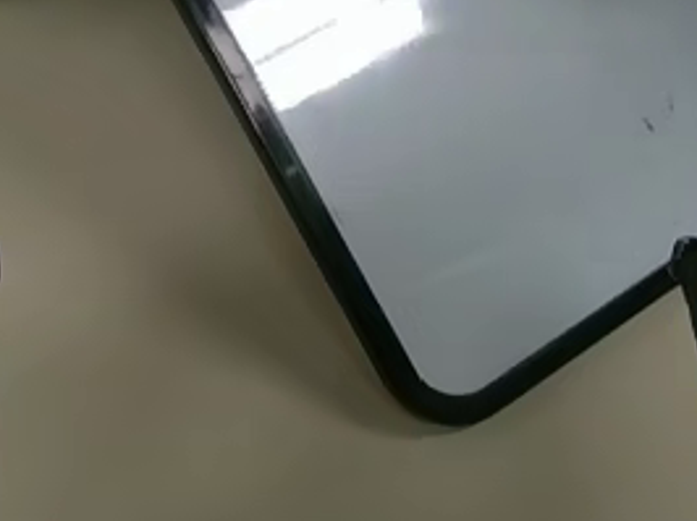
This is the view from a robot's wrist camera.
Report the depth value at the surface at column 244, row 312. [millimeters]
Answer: 204
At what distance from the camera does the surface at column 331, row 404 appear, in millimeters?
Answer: 193
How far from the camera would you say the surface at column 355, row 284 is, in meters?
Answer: 0.178
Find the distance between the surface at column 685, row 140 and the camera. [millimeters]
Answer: 205
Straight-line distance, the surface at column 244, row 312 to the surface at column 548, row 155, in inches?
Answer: 2.6
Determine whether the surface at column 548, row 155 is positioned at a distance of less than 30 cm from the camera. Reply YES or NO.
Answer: YES.
